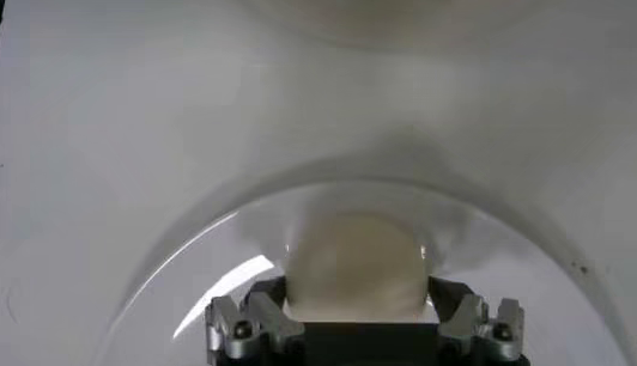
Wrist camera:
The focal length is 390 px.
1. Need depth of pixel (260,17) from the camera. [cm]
approx. 27 centimetres
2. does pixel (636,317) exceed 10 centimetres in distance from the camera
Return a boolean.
true
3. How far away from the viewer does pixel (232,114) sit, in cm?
approx. 26 centimetres
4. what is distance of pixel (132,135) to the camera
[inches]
approx. 11 inches
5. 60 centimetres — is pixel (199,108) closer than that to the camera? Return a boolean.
true
